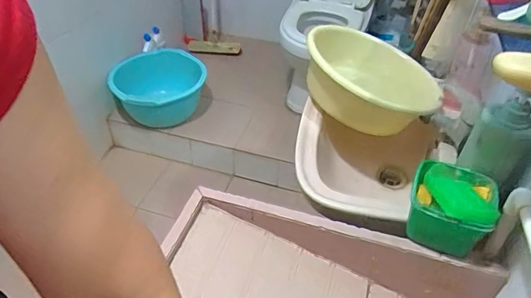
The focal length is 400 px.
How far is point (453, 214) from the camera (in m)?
0.56
